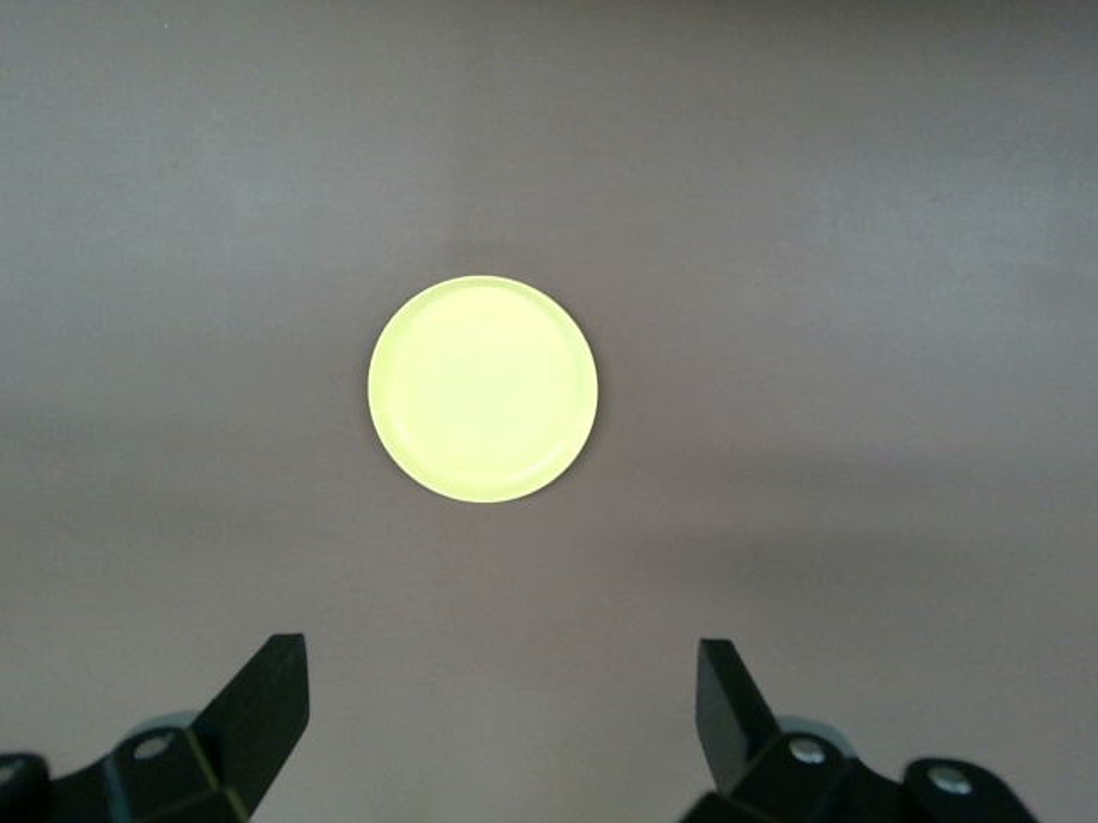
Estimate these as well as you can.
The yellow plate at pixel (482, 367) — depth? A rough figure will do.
Estimated at 54 cm.
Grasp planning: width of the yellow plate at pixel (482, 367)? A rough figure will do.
Roughly 18 cm.
